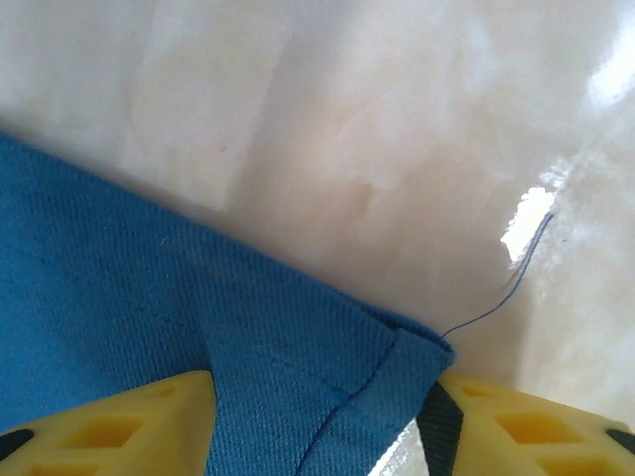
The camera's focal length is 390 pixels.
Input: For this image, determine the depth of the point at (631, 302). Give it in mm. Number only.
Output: 80
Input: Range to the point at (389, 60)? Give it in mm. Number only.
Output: 72
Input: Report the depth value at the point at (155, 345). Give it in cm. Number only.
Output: 8.8
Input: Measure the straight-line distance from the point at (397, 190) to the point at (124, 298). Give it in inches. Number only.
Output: 2.5
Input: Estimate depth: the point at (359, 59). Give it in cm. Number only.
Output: 7.2
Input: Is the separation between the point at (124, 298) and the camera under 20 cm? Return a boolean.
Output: true
